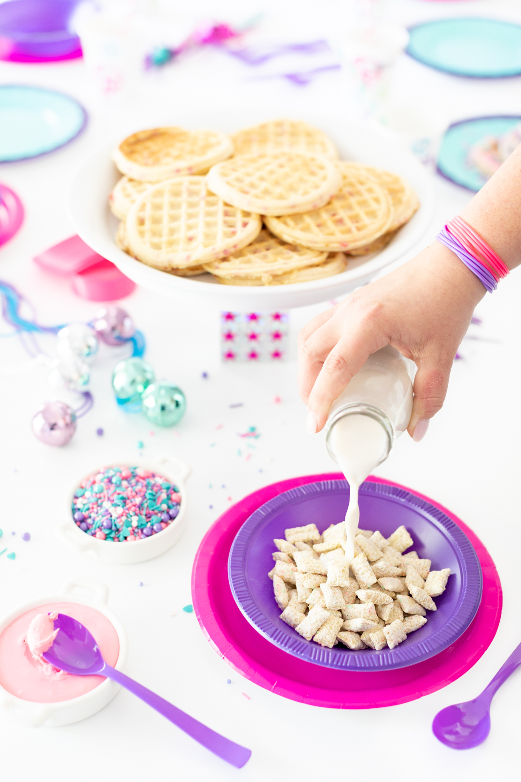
1. For this image, determine the depth of the spot at [503, 497]. Measure in cm. Digits only.
89.3
2. For this image, determine the depth of the purple plastic spoon @ [93, 662]. Measure in cm. Digits only.
73.3
3. For this image, determine the depth of the pile of cereal @ [354, 587]. Measure in cm. Digits only.
79.7
